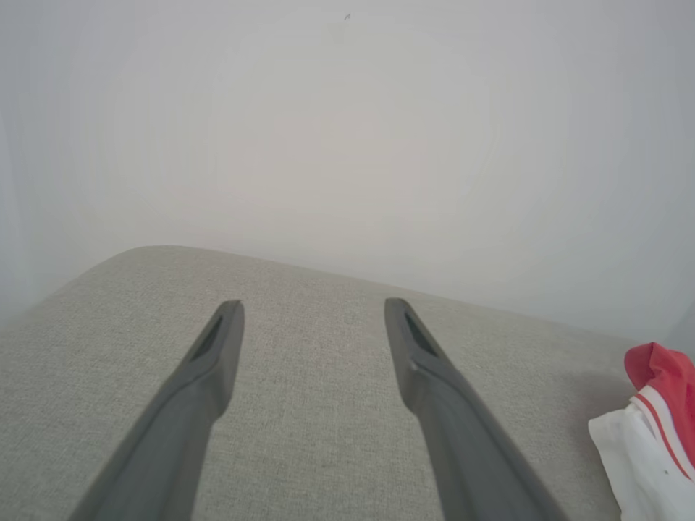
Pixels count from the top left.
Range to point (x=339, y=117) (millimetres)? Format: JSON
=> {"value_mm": 544}
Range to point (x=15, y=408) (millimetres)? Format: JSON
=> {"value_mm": 226}
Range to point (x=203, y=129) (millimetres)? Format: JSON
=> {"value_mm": 543}
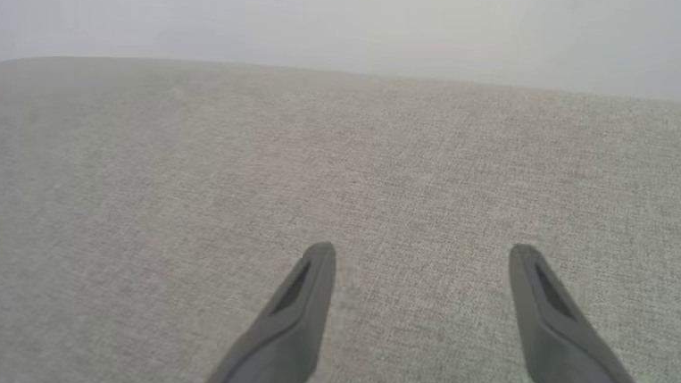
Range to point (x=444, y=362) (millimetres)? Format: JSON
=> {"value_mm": 136}
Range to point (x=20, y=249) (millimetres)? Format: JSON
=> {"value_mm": 226}
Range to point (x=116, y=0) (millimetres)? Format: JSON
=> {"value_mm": 620}
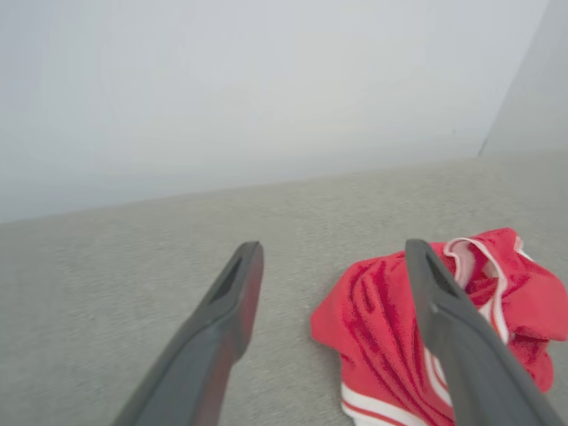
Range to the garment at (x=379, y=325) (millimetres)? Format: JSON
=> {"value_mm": 255}
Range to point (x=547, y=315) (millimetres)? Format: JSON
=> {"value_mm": 217}
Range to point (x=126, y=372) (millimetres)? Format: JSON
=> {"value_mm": 286}
